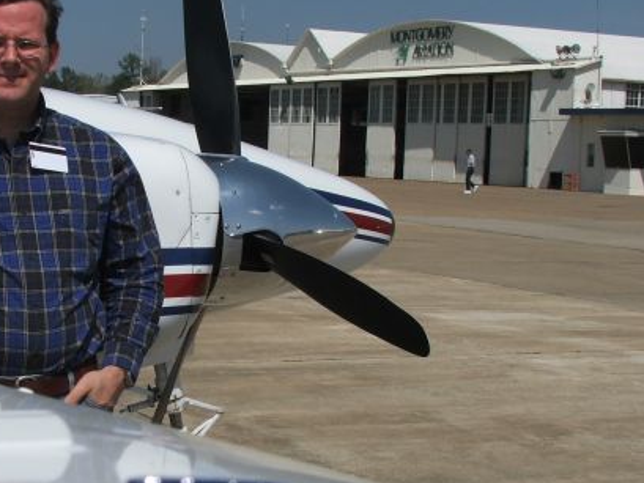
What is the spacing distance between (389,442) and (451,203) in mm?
29591

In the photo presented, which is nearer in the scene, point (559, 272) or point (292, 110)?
point (559, 272)

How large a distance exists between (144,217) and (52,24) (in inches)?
23.3

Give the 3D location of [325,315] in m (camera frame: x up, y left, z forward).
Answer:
(-0.79, -0.03, 12.59)

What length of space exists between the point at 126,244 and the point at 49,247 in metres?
0.29

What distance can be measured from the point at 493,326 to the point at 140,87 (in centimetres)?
5243

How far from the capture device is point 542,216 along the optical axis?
31.7m

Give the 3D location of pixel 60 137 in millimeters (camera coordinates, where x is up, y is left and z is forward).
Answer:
(281, 706, 3166)

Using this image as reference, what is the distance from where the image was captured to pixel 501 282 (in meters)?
16.6

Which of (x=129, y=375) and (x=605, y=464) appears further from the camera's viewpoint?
(x=605, y=464)

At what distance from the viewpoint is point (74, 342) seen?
3.14 meters

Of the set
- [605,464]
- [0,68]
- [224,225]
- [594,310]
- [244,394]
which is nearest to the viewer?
[0,68]

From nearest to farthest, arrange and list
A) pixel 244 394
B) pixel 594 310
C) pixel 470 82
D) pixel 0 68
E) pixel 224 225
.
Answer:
pixel 0 68 < pixel 224 225 < pixel 244 394 < pixel 594 310 < pixel 470 82

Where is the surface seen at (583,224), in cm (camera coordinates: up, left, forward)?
(42, -634, 2918)

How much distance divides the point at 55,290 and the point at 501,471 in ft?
13.6

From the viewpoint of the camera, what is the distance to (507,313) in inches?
524

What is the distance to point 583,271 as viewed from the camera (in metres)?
18.4

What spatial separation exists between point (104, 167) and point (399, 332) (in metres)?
2.33

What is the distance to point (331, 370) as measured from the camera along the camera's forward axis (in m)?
9.49

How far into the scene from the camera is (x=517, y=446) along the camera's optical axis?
7.29 meters

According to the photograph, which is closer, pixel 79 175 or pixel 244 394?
pixel 79 175

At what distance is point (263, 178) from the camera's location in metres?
5.35

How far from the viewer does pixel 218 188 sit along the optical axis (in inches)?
194
